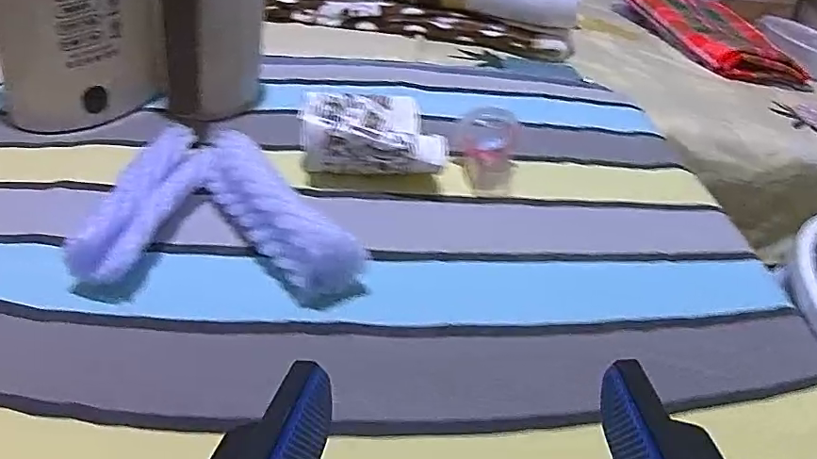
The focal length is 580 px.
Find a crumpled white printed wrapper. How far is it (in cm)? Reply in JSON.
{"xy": [369, 145], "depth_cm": 31.7}
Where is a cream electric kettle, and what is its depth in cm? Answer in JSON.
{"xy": [77, 13], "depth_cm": 29.4}
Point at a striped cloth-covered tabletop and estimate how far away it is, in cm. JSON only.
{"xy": [415, 374], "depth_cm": 23.2}
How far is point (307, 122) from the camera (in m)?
0.308
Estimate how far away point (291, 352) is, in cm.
22.9
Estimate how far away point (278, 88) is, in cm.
42.4
